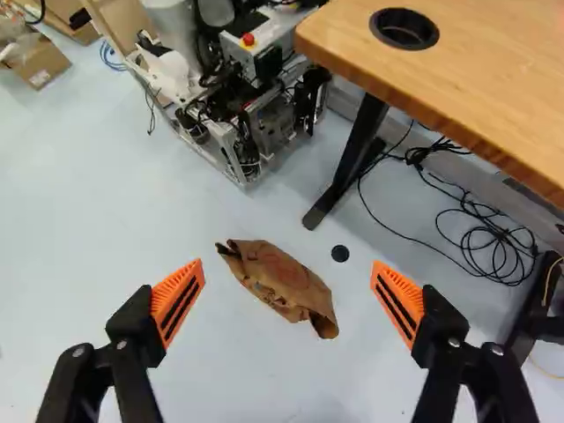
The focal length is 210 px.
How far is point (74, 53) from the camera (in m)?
1.269
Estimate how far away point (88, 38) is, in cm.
126.5
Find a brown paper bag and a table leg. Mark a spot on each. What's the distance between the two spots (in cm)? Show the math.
Brown paper bag: at (278, 279), depth ≈ 57.5 cm
Table leg: at (363, 147), depth ≈ 62.1 cm
Gap across the image ≈ 45.0 cm
Depth gap = 62.1 − 57.5 = 4.6 cm
Straight-line distance = √(gap across the image² + depth gap²) = √(45.0² + 4.6²) = 45.2 cm
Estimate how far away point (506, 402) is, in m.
0.077
